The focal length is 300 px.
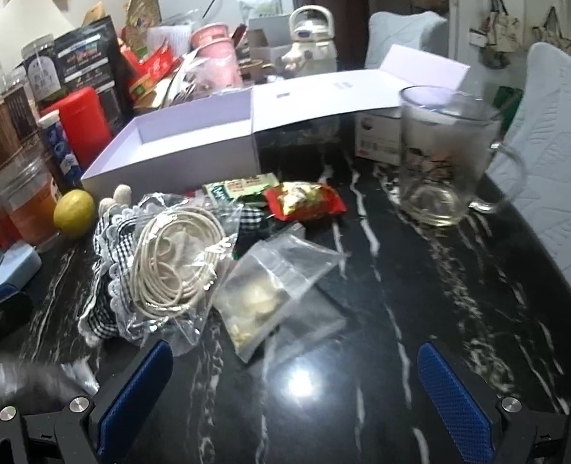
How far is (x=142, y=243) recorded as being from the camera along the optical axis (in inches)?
7.63

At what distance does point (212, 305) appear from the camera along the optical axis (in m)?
0.211

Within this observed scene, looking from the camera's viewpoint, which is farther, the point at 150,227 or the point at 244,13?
the point at 244,13

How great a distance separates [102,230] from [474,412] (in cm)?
26.0

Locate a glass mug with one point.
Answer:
[441,154]

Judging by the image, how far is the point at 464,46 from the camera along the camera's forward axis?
1.419m

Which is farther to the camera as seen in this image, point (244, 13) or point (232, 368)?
point (244, 13)

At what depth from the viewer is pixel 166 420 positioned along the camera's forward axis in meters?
0.146

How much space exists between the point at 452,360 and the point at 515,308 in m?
0.147

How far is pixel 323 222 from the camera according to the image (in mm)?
269

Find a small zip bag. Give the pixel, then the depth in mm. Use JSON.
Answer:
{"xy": [272, 289], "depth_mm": 183}

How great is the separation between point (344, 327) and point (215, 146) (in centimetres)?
22.2

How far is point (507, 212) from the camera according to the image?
0.826 feet

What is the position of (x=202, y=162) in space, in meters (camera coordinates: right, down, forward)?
(-0.090, -0.076, 0.311)

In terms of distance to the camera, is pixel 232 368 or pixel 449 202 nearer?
pixel 232 368

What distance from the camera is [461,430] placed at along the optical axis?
0.201 ft

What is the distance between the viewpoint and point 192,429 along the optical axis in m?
0.142

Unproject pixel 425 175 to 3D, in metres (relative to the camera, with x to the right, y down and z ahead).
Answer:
(0.110, -0.046, 0.216)

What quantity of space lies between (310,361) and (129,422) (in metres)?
0.124
